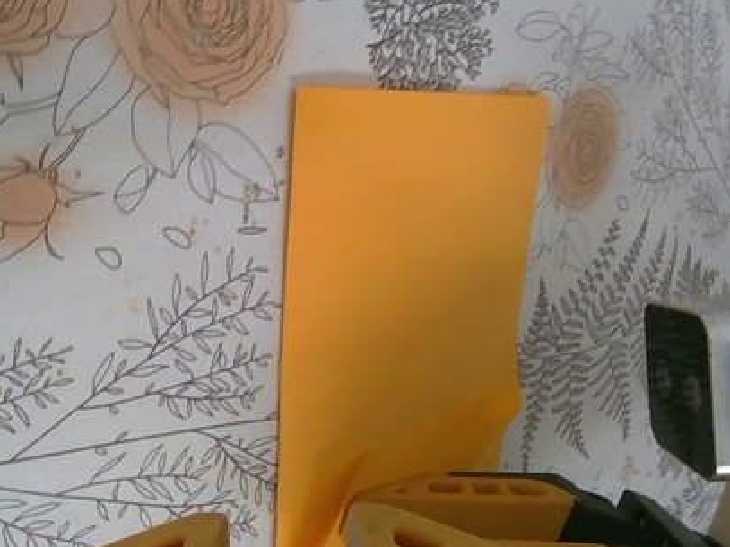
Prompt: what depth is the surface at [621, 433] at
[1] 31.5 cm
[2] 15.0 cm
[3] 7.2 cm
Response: 1

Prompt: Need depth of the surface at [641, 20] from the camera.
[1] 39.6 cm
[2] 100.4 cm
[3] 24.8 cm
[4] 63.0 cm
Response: 3

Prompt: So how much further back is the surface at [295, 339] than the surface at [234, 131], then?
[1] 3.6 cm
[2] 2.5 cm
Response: 2

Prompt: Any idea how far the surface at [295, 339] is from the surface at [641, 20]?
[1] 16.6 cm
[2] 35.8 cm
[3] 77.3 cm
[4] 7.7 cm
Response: 1

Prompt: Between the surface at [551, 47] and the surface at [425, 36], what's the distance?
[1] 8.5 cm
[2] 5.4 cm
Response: 2

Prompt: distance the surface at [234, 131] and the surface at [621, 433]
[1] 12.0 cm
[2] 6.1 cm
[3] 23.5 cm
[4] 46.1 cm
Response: 3

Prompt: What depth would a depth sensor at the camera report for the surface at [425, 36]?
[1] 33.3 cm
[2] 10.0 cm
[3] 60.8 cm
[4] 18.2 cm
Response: 4

